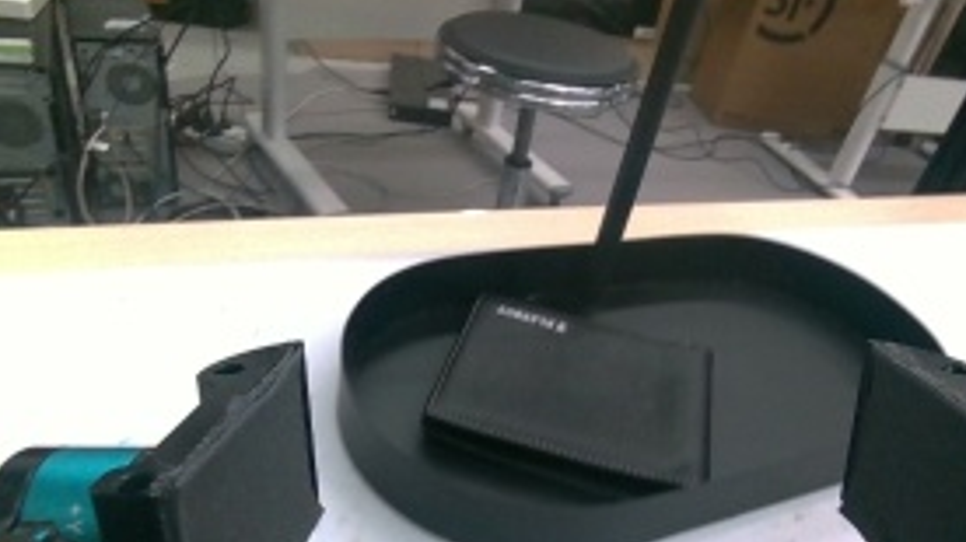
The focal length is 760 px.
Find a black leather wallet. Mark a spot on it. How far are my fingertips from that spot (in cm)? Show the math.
Where the fingertips would meet: at (579, 431), depth ~ 11.4 cm
Black leather wallet: at (572, 396), depth ~ 31.1 cm
Ahead = object depth - fingertip depth = 31.1 - 11.4 = 19.7 cm
Right of the fingertips ~ 1.4 cm
Down from the fingertips ~ -0.1 cm
Distance = sqrt(ahead**2 + right**2 + down**2) = sqrt(19.7**2 + 1.4**2 + (-0.1)**2) = 19.7 cm
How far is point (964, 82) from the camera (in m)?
2.042
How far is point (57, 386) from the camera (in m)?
0.286
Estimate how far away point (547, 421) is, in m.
0.297
